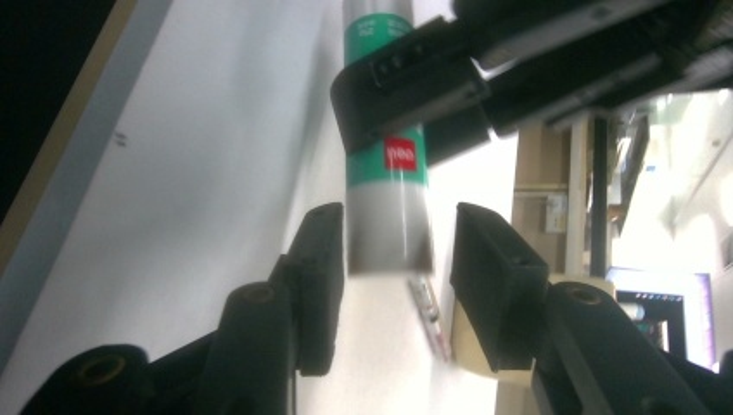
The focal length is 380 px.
- What's the depth of pixel [400, 156] in this frame?
- 93 millimetres
- Could you check if pixel [113, 89] is closer to the camera than 200 millimetres?
- yep
- What's the depth to pixel [384, 31]?
- 108 millimetres
- Given pixel [18, 163] and pixel [173, 114], return the one closer to the camera.
- pixel [18, 163]
